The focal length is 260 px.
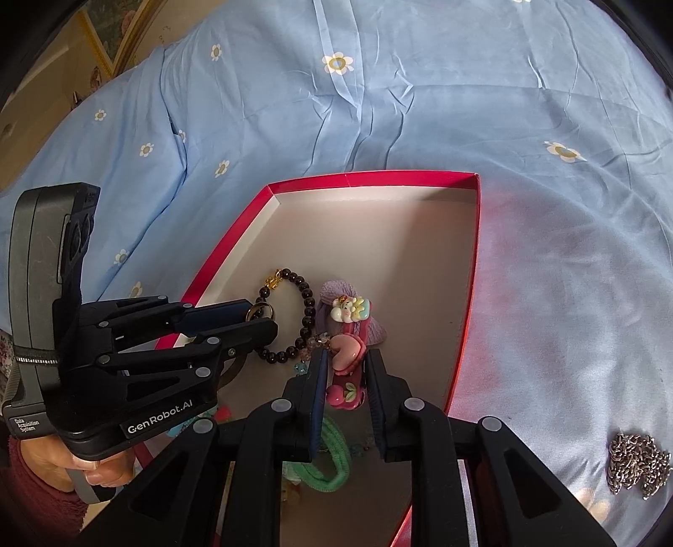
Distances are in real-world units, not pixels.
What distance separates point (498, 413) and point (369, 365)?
69mm

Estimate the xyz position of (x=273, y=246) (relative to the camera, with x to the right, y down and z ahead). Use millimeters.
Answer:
(-62, -38, 228)

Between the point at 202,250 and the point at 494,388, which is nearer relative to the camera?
the point at 494,388

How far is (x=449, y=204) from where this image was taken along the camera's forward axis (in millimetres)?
181

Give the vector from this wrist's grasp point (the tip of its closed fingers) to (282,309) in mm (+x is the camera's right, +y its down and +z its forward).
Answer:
(-43, -22, 52)

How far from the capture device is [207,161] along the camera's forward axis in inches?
20.53

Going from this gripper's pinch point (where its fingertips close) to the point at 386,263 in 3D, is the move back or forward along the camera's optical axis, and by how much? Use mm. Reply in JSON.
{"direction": "forward", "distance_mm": 43}

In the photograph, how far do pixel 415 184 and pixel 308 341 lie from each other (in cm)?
14.5

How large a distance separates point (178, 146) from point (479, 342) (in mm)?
820

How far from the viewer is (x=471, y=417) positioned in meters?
0.101

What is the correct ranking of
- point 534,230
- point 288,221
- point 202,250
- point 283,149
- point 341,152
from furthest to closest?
point 283,149, point 341,152, point 202,250, point 288,221, point 534,230

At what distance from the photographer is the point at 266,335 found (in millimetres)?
155

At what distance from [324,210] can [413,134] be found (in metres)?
0.154

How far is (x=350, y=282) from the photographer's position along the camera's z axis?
0.174 meters

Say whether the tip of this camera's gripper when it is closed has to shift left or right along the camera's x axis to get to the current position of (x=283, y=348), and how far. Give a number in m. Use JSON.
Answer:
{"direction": "left", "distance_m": 0.039}

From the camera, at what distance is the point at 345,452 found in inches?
4.01

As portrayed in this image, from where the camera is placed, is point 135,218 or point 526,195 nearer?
point 526,195

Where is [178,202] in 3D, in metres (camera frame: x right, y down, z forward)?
(-0.395, -0.210, 0.513)

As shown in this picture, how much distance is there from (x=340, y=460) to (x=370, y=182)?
0.201m

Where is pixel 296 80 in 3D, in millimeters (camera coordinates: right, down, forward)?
(-74, -343, 320)

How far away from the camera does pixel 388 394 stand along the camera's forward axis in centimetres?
8.4

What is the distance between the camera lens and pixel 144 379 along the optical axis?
3.18 inches

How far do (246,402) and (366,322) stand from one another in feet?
0.307

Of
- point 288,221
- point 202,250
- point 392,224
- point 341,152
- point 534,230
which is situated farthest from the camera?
point 341,152

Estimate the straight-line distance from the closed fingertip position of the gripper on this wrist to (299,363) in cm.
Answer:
3.3

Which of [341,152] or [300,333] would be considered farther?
[341,152]

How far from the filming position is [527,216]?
143 millimetres
